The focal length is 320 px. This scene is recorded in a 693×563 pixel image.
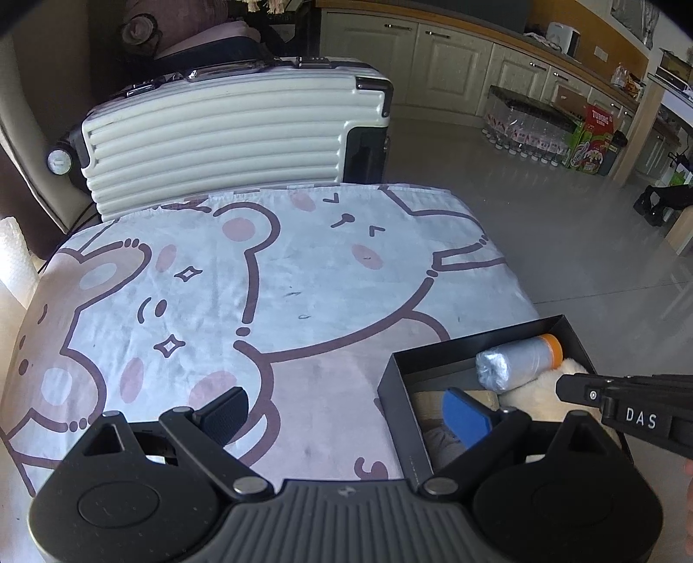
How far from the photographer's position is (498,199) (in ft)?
2.804

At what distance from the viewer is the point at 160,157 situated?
0.369 meters

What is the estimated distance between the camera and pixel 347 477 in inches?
9.57

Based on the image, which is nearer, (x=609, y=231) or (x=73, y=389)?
(x=73, y=389)

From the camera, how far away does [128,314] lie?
318mm

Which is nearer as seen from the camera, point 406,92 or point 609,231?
point 609,231

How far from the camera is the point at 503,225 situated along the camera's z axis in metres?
0.771

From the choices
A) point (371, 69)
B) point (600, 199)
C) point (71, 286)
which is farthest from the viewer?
point (600, 199)

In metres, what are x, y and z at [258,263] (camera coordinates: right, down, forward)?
(-0.104, -0.063, 0.373)

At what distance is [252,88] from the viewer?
13.03 inches

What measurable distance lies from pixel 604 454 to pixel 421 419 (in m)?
0.175

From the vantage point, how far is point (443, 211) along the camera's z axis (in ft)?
1.537

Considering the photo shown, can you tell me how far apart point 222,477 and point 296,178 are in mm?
473

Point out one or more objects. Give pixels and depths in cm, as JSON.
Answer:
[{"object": "white ribbed suitcase", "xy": [225, 129], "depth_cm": 36.9}, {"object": "cartoon bear cloth", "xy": [259, 282], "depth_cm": 35.8}, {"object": "black open box", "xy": [400, 402], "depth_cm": 23.5}]

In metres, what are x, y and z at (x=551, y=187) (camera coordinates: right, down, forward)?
(0.788, -0.497, 0.988)

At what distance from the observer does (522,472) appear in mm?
60

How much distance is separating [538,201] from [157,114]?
3.515ft

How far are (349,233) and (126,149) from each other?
35.2 cm
